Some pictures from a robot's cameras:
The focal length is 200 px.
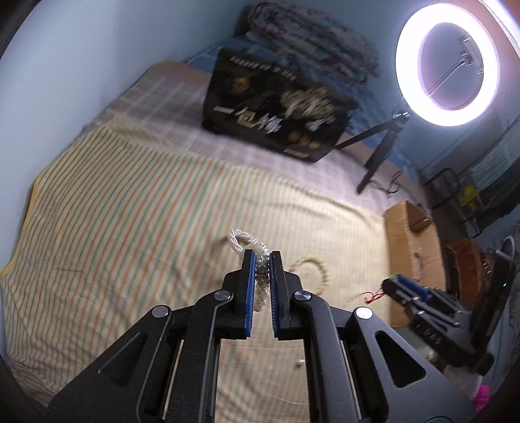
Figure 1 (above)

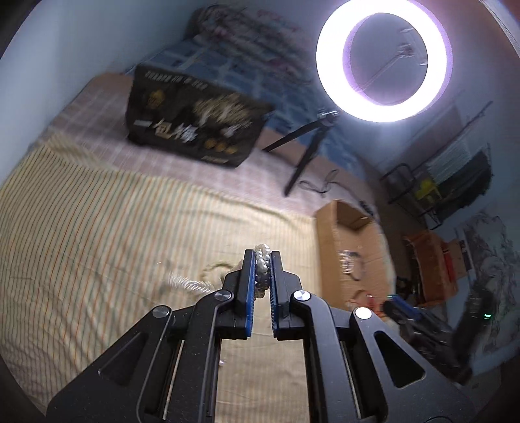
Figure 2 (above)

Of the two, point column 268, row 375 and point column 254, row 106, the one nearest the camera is point column 268, row 375.
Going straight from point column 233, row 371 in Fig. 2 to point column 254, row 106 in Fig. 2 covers 39.7 cm.
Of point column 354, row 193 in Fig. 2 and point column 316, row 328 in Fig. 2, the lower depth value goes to point column 316, row 328 in Fig. 2.
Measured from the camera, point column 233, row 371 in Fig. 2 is 20.3 cm away.
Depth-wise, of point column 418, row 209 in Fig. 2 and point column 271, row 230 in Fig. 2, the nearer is point column 271, row 230 in Fig. 2.
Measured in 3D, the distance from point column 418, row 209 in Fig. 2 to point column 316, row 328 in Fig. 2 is 329.2 cm.
